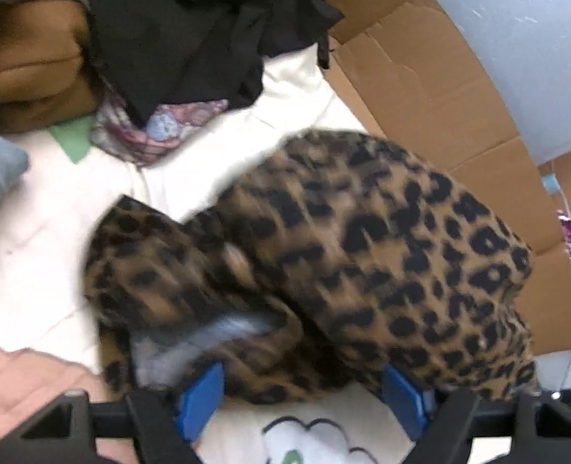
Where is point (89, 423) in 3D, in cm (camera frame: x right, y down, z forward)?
(-4.8, 4.4, 7.4)

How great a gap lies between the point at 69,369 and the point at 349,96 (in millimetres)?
601

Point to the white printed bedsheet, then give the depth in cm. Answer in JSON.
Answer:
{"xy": [29, 267], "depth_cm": 18.7}

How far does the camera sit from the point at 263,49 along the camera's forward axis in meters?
0.37

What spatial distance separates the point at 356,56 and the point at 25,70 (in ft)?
1.97

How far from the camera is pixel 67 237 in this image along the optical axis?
0.689 ft

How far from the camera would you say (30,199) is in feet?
0.65

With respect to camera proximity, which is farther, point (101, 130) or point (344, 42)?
point (344, 42)

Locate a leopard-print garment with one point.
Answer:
(358, 267)

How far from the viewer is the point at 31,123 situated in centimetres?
19.8

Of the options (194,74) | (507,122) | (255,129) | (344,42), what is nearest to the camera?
(194,74)

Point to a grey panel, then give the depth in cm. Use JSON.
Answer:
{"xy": [564, 19], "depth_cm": 43.7}

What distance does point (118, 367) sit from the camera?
0.590 ft

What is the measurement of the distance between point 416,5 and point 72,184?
610 millimetres

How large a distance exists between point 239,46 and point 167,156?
0.401ft

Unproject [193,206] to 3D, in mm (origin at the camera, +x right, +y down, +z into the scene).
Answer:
(-72, -21, 290)

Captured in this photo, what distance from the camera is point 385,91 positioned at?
64.5cm

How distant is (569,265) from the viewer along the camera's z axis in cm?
54.2

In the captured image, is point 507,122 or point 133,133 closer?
point 133,133

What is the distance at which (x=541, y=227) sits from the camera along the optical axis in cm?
57.9
